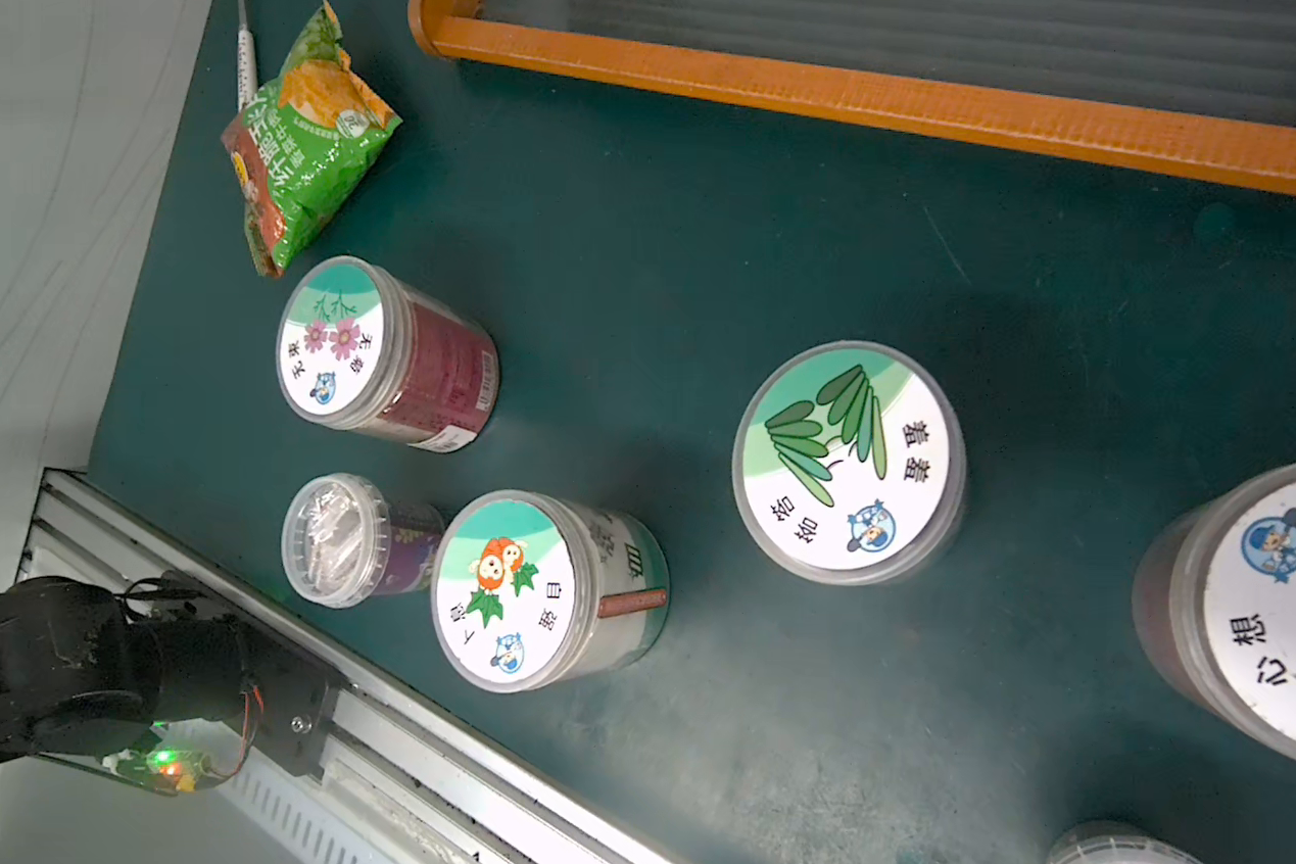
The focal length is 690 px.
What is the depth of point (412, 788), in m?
0.427
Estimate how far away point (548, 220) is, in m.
0.424
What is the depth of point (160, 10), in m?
0.571
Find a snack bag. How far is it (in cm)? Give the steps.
Location: (306, 140)
Edges: (250, 103), (355, 183)
Apparent size = sqrt((355 - 250)^2 + (183 - 103)^2) = 132 px
Actual size ≈ 9.5 cm
Depth = focal length * actual size / apparent size = 690 * 9.5 / 132 = 49.7 cm
